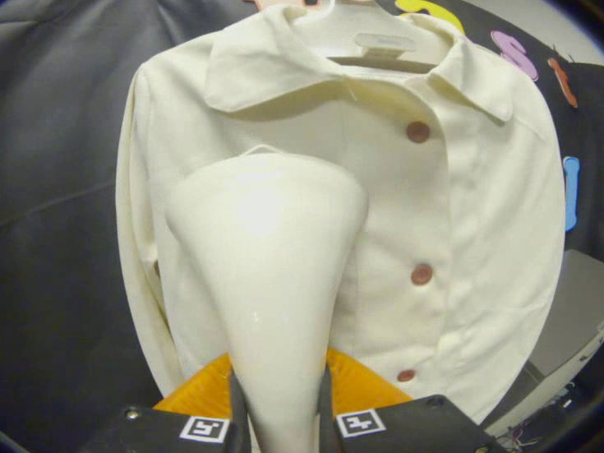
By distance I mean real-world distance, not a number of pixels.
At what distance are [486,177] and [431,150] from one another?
0.167 ft

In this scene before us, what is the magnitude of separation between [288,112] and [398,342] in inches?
7.40

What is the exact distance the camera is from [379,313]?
0.539ft

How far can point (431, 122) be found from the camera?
0.456 feet

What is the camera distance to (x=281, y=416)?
0.09 meters

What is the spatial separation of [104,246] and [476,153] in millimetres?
408

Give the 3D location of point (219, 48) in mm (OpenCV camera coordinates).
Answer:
(-53, -140, 138)

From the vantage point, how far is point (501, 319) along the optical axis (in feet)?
0.55

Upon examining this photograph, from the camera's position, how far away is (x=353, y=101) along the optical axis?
0.14 meters

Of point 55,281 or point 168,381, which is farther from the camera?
point 55,281

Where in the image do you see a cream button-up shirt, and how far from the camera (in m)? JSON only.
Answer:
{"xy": [473, 201], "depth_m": 0.156}

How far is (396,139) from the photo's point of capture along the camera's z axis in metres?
0.15

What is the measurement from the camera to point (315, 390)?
0.315ft

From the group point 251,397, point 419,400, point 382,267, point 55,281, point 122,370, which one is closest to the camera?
point 419,400

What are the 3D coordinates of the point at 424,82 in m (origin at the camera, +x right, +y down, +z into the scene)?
(0.081, -0.106, 0.137)

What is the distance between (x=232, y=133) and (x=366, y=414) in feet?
0.55

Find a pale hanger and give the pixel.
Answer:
(354, 6)

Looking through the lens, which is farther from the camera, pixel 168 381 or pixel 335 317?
pixel 168 381

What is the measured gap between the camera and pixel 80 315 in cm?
24.5

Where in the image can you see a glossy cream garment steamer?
[269, 257]
